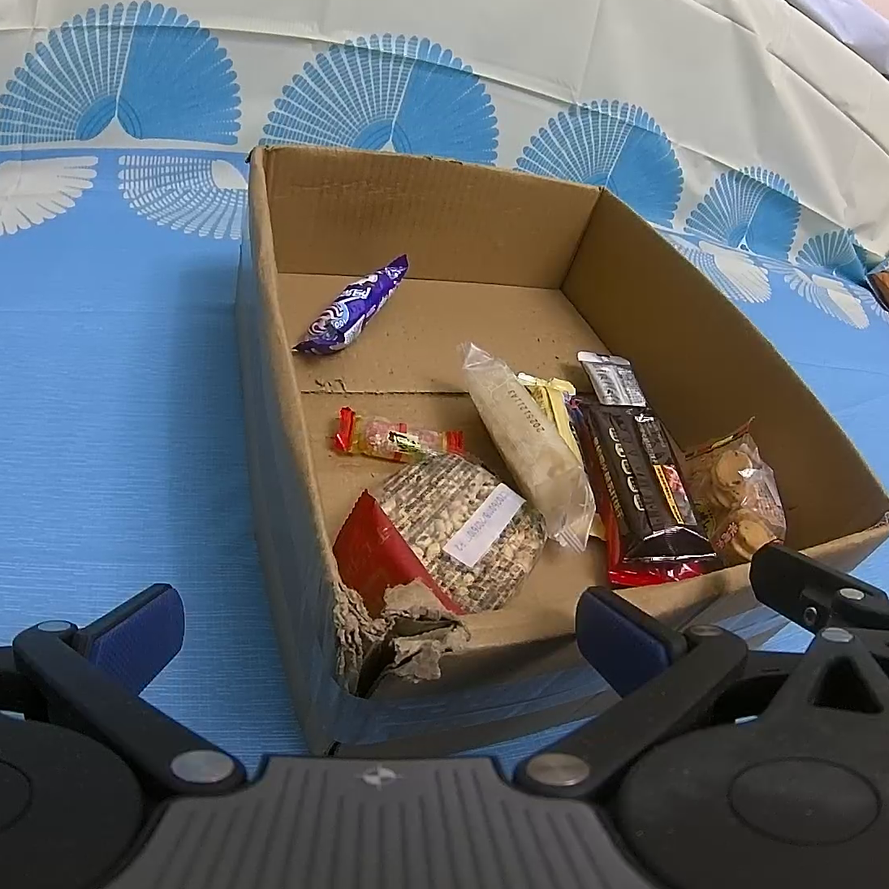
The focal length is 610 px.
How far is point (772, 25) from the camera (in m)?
0.598
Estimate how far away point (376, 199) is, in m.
0.408
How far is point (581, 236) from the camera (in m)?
0.464
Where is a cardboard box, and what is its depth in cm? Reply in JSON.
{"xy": [709, 359], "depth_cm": 35.0}
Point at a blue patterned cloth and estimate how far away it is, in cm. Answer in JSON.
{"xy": [19, 432], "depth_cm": 32.0}
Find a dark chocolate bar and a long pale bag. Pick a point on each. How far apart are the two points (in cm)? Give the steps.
Dark chocolate bar: pixel (645, 485), depth ≈ 29.7 cm
Long pale bag: pixel (527, 440), depth ≈ 29.2 cm
Difference across the image ≈ 7.1 cm
Depth difference = 29.7 − 29.2 = 0.5 cm
Total distance = √(difference across the image² + depth difference²) = √(7.1² + 0.5²) = 7.1 cm
